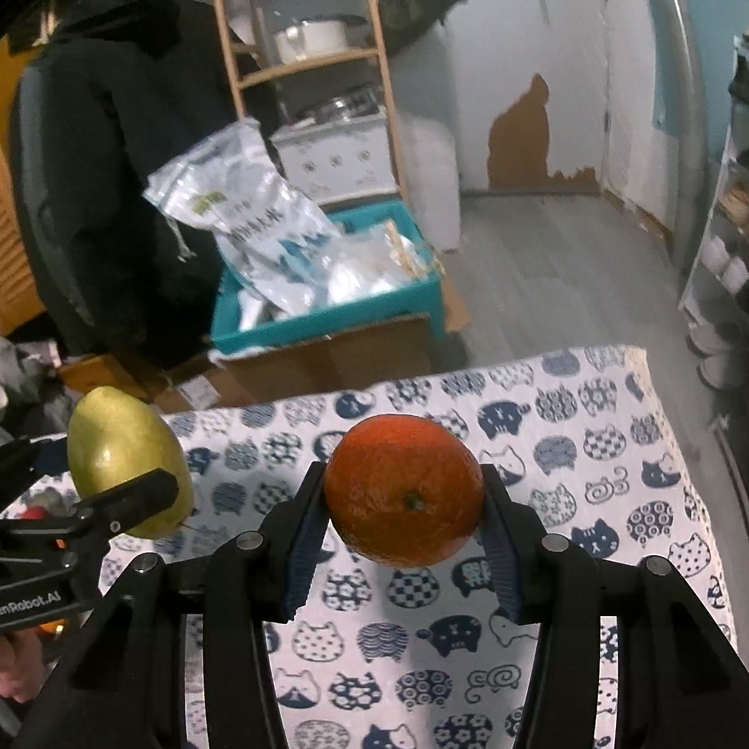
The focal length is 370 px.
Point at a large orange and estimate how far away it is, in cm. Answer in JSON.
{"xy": [402, 484], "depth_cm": 8.8}
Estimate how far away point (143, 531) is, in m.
0.129
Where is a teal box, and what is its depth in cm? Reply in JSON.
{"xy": [422, 297], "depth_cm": 51.2}
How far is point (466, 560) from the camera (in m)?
0.266
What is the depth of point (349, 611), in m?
0.250
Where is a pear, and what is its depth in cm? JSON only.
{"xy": [116, 441], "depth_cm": 12.1}
